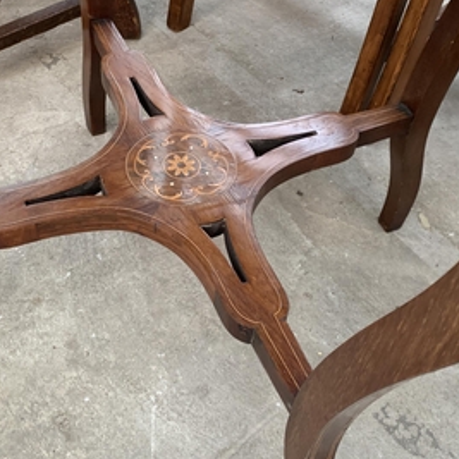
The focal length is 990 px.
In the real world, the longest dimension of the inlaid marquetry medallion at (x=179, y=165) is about 9.6 centimetres.
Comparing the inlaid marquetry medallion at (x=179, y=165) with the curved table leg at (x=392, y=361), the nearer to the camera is the curved table leg.
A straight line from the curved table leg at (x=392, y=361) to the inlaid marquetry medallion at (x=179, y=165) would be 34.2 centimetres long.
